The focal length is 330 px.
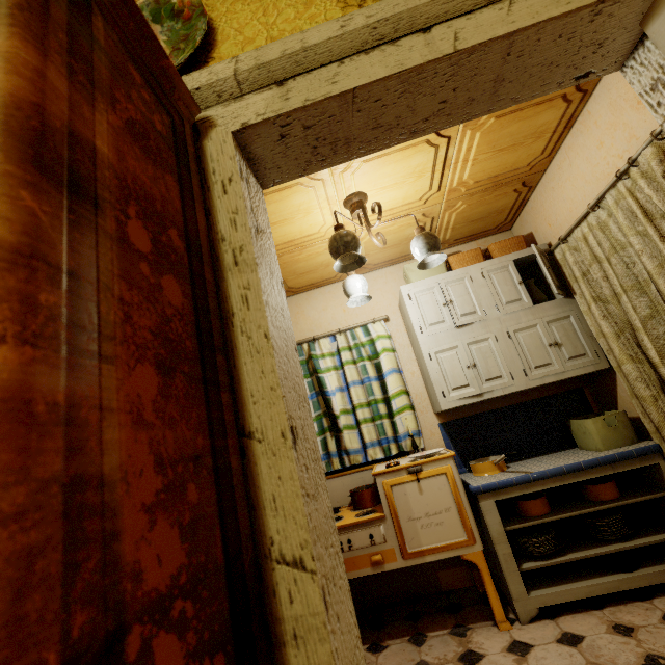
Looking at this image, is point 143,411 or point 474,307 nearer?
point 143,411

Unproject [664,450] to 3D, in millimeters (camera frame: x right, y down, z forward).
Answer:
(2147, 763, 2150)

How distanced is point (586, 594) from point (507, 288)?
2.13 metres

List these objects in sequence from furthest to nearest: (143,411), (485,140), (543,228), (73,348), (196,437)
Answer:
(543,228) > (485,140) > (196,437) > (143,411) > (73,348)

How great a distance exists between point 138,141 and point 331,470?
294cm

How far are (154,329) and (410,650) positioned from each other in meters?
2.70

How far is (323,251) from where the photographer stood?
2986 millimetres

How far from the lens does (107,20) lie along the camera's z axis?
579 millimetres

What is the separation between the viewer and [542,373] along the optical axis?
2568mm

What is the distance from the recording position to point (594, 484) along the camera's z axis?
2471 millimetres

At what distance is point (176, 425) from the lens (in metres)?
0.45

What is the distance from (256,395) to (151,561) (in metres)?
0.33

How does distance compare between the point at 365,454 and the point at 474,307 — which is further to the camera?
the point at 365,454

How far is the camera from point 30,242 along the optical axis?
314 millimetres

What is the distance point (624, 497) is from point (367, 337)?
2211mm

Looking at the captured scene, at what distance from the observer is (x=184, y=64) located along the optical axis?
1.01 m

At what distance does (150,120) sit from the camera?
631 millimetres

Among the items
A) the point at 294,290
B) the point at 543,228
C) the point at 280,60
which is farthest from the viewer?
the point at 294,290

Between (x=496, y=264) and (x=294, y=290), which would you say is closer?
(x=496, y=264)

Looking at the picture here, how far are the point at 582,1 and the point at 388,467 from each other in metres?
2.48

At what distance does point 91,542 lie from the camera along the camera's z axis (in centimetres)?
29

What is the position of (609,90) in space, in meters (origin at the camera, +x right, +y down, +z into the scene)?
(1.61, -1.40, 1.93)

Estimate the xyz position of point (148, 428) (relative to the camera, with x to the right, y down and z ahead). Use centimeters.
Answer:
(-22, 11, 39)
